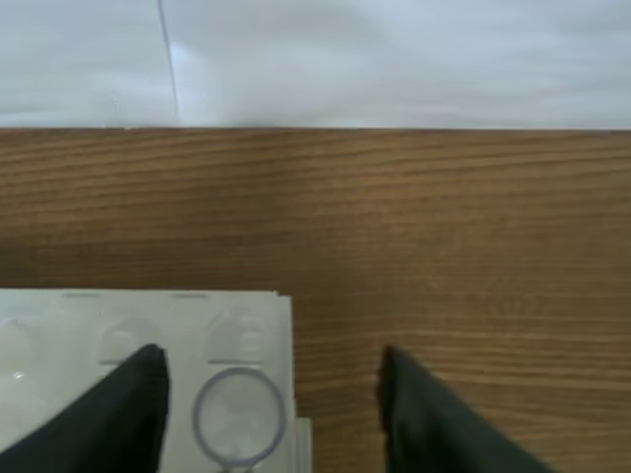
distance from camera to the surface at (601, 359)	23 cm
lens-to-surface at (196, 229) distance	24 cm
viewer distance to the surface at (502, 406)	21 cm
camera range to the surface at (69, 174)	24 cm
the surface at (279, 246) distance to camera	24 cm
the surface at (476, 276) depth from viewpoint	25 cm
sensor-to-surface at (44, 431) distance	6 cm
